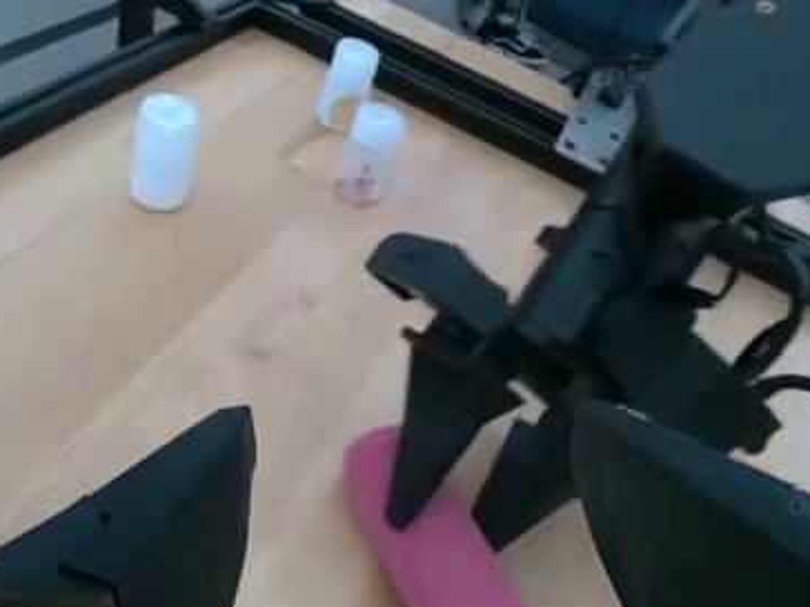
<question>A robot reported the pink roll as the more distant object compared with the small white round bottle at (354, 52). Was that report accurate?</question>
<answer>No</answer>
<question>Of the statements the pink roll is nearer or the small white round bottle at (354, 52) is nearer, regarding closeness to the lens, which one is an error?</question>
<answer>The small white round bottle is nearer</answer>
